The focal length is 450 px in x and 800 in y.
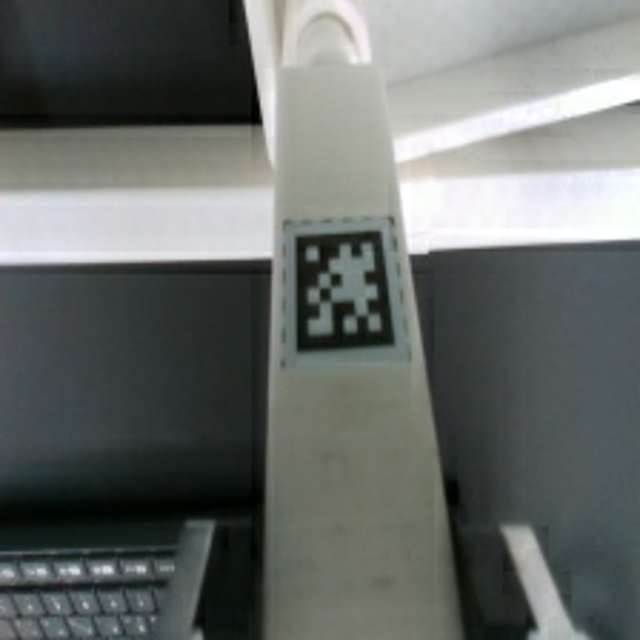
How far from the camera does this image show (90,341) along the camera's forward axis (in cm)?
25.0

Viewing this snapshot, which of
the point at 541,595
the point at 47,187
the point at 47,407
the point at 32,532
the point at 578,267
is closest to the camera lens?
the point at 541,595

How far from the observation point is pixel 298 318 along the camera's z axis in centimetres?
8.4

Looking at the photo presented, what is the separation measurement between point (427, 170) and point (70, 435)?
0.231m

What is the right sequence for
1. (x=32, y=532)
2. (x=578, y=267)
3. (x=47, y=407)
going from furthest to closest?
(x=32, y=532)
(x=47, y=407)
(x=578, y=267)

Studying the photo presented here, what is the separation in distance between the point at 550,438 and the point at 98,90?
277 millimetres

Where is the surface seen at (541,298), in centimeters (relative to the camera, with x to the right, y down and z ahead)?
(11.8, -0.5, 24.6)

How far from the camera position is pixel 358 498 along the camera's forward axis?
0.072m

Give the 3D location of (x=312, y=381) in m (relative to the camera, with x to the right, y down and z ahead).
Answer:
(-0.002, 0.007, 0.079)

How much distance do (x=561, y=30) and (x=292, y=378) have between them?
0.167m

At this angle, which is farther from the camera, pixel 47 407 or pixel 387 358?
pixel 47 407

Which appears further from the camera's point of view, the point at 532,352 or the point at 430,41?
the point at 532,352

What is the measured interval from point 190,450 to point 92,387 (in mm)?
59

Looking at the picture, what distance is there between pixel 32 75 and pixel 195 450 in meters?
0.146

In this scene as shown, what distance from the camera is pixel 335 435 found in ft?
0.247

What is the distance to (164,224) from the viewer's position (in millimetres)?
187

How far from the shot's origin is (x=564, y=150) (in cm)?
18.8

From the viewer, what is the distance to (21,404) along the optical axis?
10.52 inches

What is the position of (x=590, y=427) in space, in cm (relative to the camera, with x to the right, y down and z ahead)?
(16.7, 4.0, 28.6)

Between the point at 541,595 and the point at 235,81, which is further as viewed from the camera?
the point at 235,81

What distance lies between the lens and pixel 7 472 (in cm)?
29.0

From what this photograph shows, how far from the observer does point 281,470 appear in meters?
0.073

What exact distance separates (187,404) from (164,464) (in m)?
0.037
